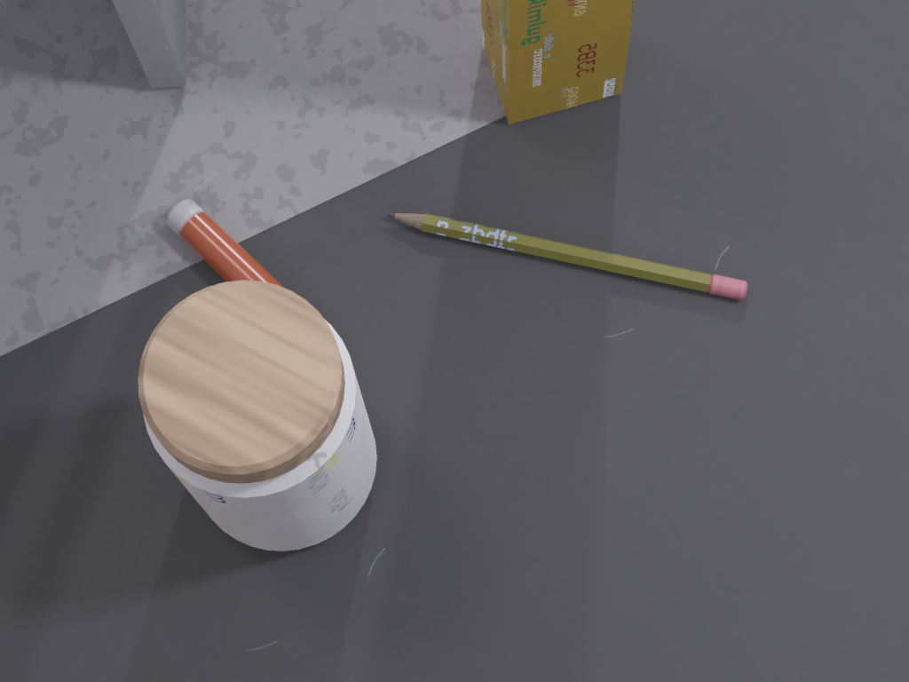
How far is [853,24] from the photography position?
61.7cm

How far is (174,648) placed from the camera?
543 millimetres

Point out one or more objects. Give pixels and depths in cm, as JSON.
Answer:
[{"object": "jar", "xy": [259, 414], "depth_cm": 45.7}]

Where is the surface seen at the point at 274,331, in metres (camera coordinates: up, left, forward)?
(0.003, 0.055, 0.466)

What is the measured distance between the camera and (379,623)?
0.54 meters

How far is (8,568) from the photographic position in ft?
1.82

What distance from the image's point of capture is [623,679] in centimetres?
53.4

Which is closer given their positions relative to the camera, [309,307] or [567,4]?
[309,307]

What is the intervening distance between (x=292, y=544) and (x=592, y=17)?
0.708ft

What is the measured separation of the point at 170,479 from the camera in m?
0.56

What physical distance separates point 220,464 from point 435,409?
0.13 m

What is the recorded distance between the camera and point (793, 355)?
1.875ft

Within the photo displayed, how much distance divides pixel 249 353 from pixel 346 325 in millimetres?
120

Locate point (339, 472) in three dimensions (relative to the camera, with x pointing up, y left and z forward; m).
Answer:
(-0.043, 0.037, 0.494)

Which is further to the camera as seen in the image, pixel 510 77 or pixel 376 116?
pixel 376 116

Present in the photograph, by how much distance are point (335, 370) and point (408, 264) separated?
0.13 m

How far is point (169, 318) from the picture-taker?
46.8cm

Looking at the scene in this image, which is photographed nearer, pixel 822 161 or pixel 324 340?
pixel 324 340
